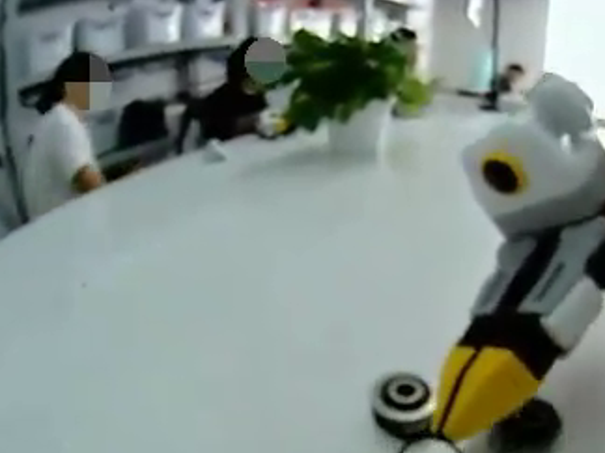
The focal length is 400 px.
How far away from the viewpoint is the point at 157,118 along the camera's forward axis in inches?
84.72

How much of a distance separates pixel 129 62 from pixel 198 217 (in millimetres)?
2000

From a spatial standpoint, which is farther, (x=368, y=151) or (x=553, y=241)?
(x=368, y=151)

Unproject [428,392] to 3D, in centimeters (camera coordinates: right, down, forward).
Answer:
(7.2, 9.7, 20.9)

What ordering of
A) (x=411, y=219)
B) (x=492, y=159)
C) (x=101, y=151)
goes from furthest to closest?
(x=101, y=151)
(x=411, y=219)
(x=492, y=159)

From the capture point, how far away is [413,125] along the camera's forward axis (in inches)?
51.91

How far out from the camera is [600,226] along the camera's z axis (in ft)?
0.504

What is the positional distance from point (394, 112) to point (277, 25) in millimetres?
1609

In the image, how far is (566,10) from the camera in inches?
151.60

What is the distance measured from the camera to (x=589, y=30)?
3.726 m

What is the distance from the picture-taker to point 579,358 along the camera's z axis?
0.230 m

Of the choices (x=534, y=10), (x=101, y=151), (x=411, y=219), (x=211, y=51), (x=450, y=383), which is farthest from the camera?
(x=534, y=10)

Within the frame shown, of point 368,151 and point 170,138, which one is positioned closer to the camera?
point 368,151

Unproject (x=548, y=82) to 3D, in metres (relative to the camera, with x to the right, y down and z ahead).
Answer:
(0.123, -0.084, 0.173)

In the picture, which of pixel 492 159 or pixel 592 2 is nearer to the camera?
pixel 492 159

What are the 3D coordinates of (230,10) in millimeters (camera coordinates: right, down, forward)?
(-563, -1428, 2333)

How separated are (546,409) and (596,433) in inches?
1.82

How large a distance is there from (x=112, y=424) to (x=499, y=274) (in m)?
0.286

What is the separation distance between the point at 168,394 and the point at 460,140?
3.336 ft

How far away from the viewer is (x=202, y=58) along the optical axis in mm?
2646

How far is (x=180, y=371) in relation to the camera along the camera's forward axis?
0.291 meters

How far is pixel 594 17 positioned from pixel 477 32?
5.336 feet

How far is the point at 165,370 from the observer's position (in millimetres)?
294
